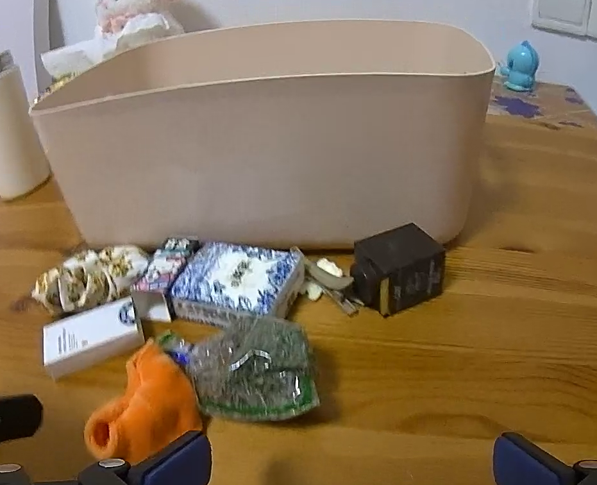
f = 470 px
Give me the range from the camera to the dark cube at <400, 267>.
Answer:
~23.9 centimeters
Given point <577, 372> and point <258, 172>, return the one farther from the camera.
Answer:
point <258, 172>
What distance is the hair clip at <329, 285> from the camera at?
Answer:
~26.2 centimeters
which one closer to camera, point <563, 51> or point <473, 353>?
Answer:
point <473, 353>
